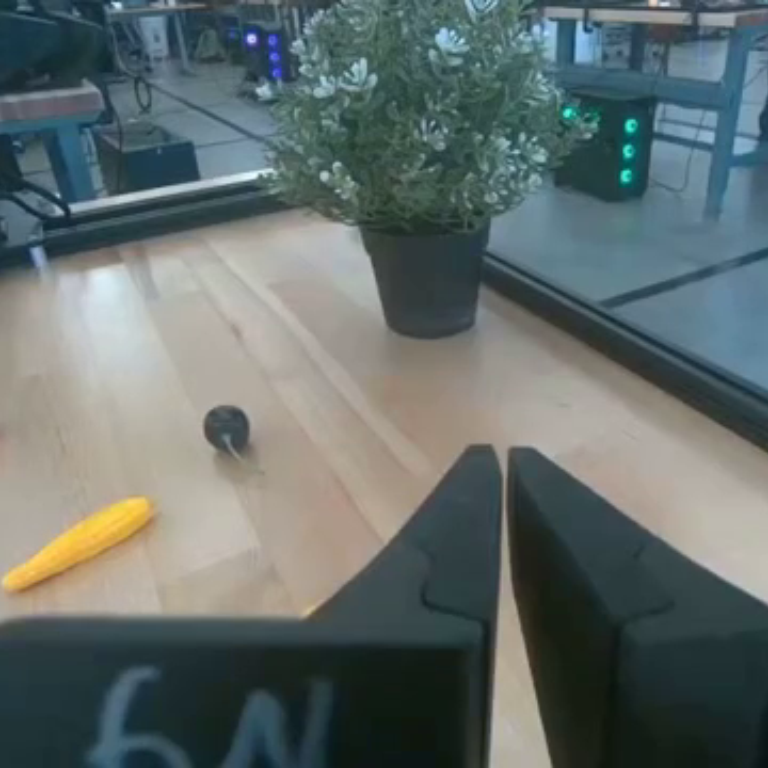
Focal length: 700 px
Does hugging the left side of the frame give more or less clearance from the dark berry than hugging the right side?

less

If a vertical crop line were drawn between the plant and the dark berry, which side, left or right, should you keep to retain the dark berry?

left

Using screen coordinates where y increases downward, is the dy needed to move a cursor from the dark berry to the plant negative or positive?

negative

Calling sorted(objects, key=lambda o: o.y) on pixel coordinates with y pointing down, which is last, the dark berry or the plant?

the dark berry

